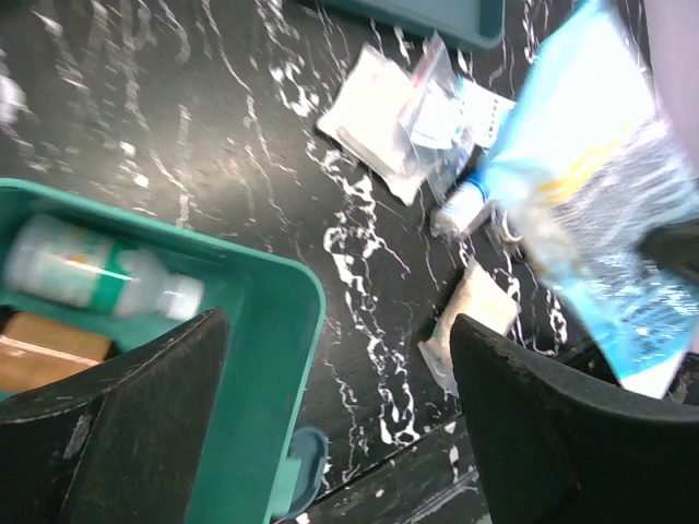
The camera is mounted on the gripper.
How far is the brown bottle at (42, 349) beyond where the jaws currently end, along the gripper axis (m)? Answer in a sentence. Answer: The brown bottle at (42, 349) is 0.028 m ahead.
do i go right to grab the white bottle at (63, 262)? Yes or no? Answer: No.
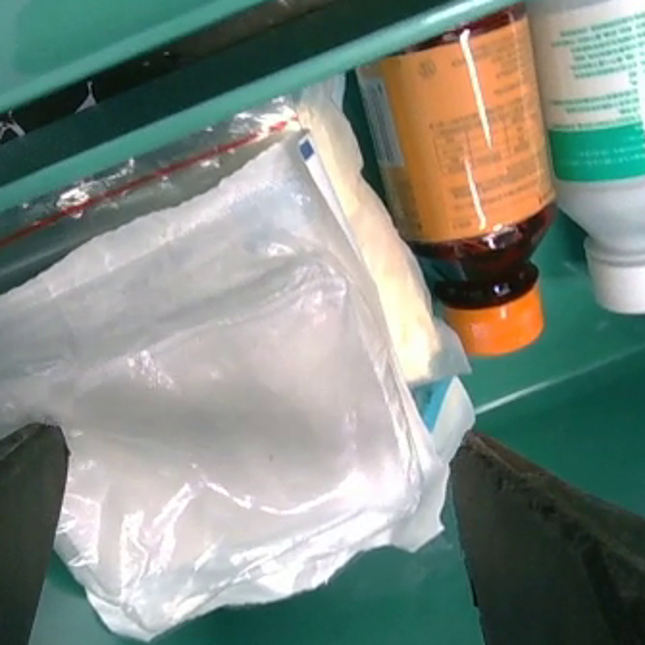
How far is the white bottle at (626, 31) beyond where the jaws currently end, along the gripper axis (m)? Answer in a sentence. Answer: The white bottle is 0.090 m ahead.
do i go right to grab the white bottle? Yes or no? Answer: Yes.
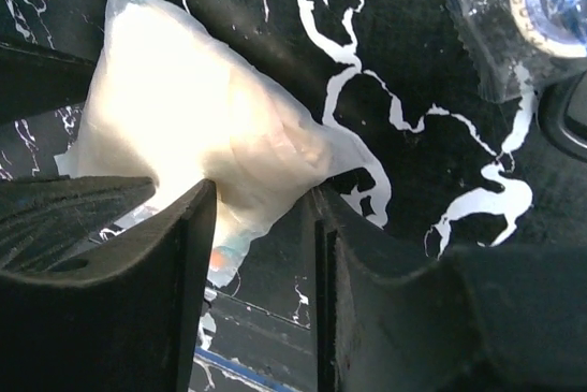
How far is the white pouch at (179, 112) beyond where the jaws currently end, along the gripper axis (m)? Answer in a sentence. Answer: The white pouch at (179, 112) is 0.009 m ahead.
do i go right to grab the white pouch at (179, 112)? Yes or no? Answer: No.
